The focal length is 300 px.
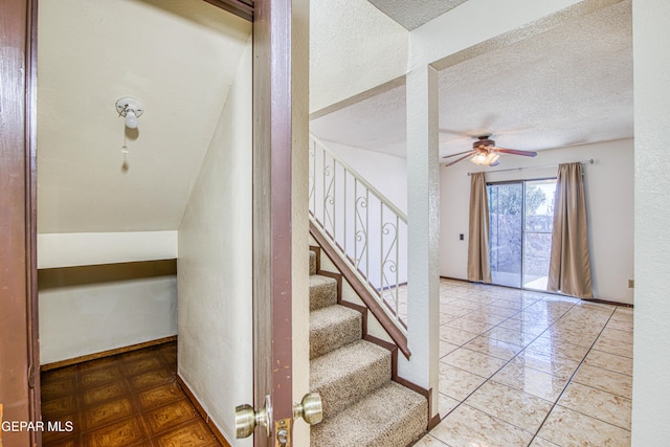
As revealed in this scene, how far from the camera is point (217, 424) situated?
174cm

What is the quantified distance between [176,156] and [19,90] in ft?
3.30

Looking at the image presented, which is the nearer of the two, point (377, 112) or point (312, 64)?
point (312, 64)

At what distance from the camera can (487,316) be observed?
3.80 meters

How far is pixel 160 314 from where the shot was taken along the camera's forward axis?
321cm

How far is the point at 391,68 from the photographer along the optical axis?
1881mm

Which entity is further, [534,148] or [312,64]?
[534,148]

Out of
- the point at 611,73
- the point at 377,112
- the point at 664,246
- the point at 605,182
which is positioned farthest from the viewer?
the point at 605,182

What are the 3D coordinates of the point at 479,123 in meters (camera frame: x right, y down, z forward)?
(1.67, -1.16, 3.47)

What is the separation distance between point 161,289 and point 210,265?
1965 millimetres

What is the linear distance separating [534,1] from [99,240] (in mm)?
2851

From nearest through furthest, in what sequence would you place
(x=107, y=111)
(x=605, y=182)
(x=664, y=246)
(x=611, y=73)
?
1. (x=664, y=246)
2. (x=107, y=111)
3. (x=611, y=73)
4. (x=605, y=182)

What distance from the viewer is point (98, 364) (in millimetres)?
2713

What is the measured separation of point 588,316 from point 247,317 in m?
4.40

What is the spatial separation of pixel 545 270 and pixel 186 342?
17.3ft

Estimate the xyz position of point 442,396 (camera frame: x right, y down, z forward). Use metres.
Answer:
(0.76, 1.22, 2.13)

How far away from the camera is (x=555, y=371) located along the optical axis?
2.47m

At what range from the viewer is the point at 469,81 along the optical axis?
2424 mm

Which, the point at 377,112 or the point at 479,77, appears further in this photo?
the point at 377,112

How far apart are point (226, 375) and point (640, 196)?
6.19 feet

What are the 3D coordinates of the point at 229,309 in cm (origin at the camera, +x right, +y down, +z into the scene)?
(-51, 42, 147)

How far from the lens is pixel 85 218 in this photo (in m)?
1.89

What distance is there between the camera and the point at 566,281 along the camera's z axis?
4.55m
